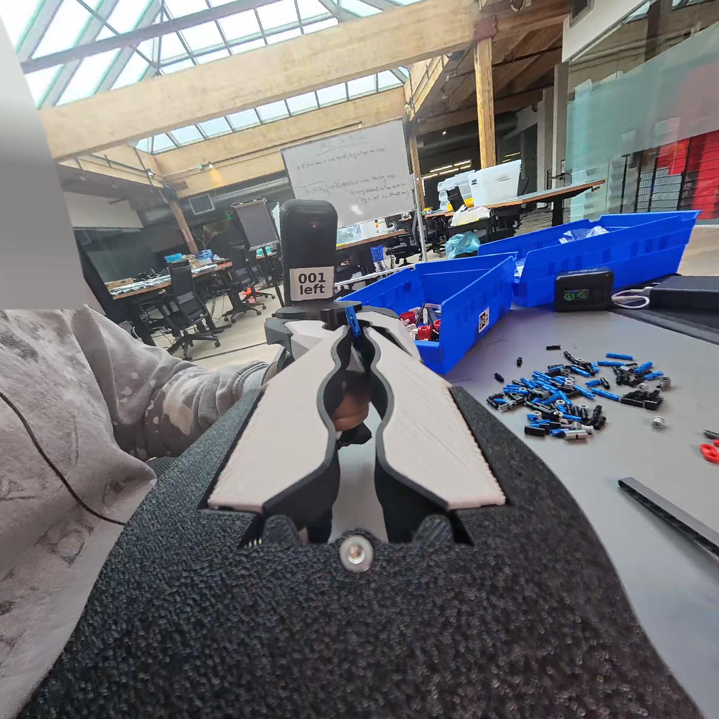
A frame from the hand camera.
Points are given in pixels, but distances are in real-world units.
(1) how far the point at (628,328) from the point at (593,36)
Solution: The distance is about 239.5 in.
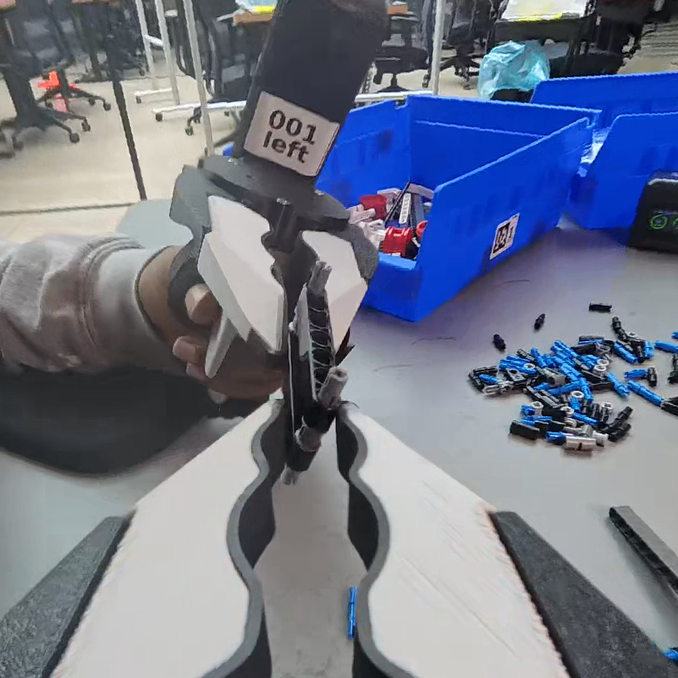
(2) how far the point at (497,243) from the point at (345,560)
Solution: The distance is about 13.7 in.
